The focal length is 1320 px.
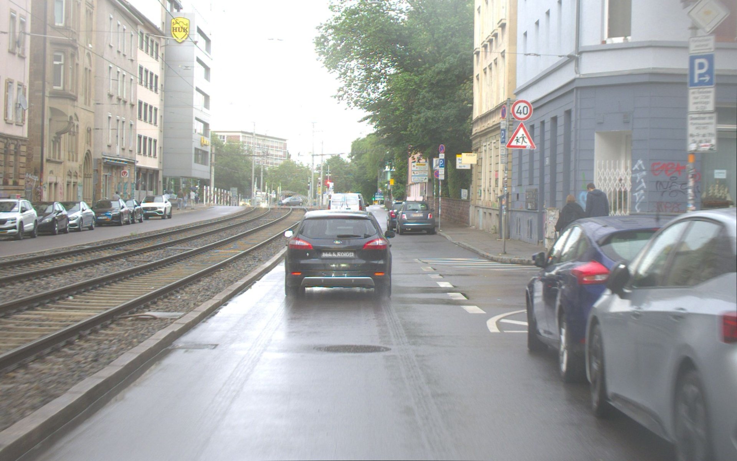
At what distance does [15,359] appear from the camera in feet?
43.1

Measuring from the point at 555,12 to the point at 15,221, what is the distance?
22.4 m

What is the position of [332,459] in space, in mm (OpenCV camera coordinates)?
(-212, 1452, 8243)

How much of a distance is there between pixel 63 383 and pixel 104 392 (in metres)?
0.70

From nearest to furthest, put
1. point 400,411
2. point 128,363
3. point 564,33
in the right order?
1. point 400,411
2. point 128,363
3. point 564,33

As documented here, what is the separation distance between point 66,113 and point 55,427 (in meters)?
66.1

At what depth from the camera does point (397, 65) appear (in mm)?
79305

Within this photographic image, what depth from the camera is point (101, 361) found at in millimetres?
12562

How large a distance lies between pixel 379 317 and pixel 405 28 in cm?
5567

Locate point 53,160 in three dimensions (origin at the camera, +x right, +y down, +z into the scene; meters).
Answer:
(-16.93, -3.53, 71.17)

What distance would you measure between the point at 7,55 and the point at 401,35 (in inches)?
930

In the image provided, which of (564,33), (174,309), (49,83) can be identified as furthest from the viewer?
(49,83)

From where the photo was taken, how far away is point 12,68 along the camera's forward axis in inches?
2420

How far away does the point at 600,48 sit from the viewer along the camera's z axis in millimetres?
34386

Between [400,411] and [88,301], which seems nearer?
[400,411]

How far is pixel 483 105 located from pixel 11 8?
23.2 m

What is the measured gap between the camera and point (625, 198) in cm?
3474

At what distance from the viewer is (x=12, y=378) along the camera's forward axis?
11.2 metres

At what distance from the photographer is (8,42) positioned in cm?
6013

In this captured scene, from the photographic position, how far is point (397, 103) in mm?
76682

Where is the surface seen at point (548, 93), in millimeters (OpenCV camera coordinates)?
(5995, -4319, 43220)

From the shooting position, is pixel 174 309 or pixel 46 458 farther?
pixel 174 309

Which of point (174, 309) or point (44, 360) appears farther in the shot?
point (174, 309)
